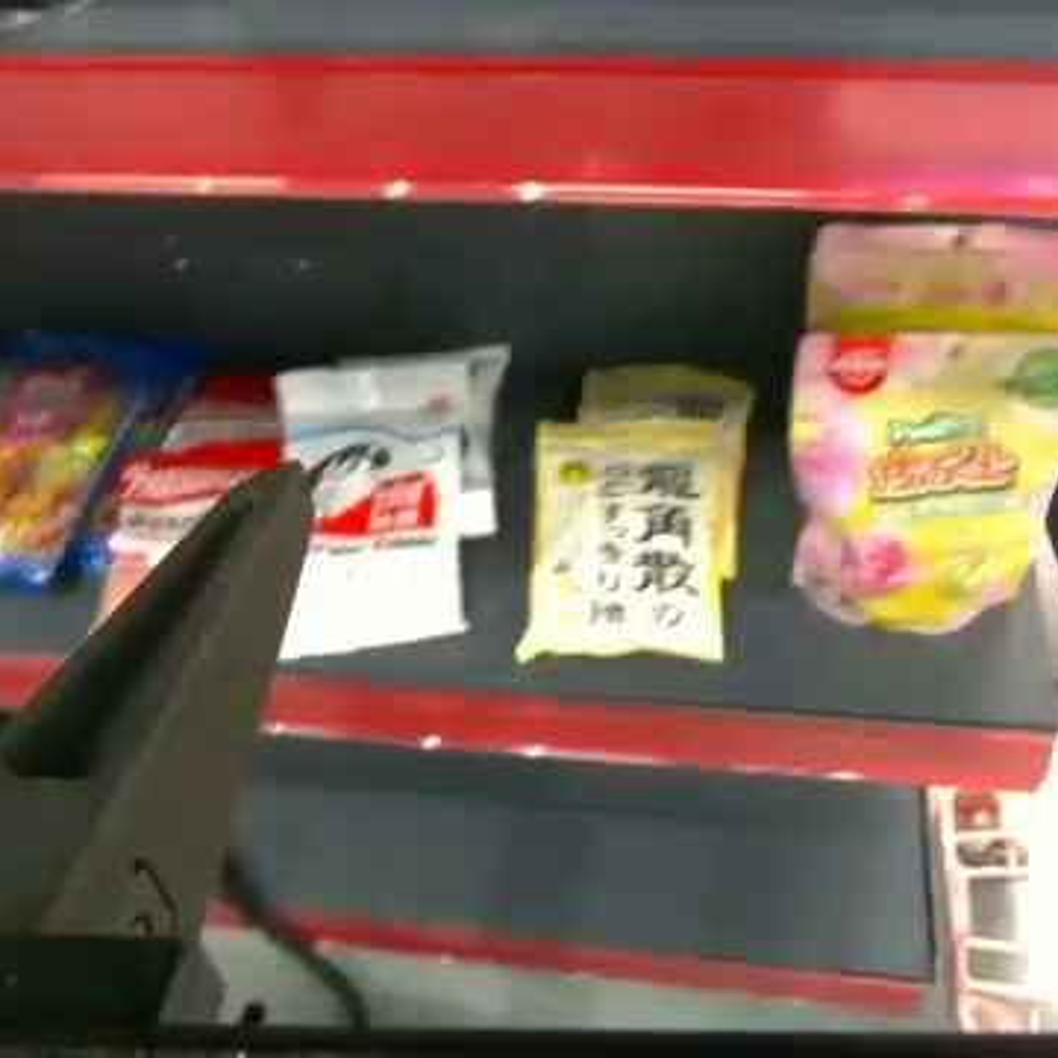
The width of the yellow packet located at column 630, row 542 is 4.8 inches.
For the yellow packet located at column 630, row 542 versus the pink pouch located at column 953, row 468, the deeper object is the yellow packet.
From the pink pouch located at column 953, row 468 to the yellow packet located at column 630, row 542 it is 8.6 inches.
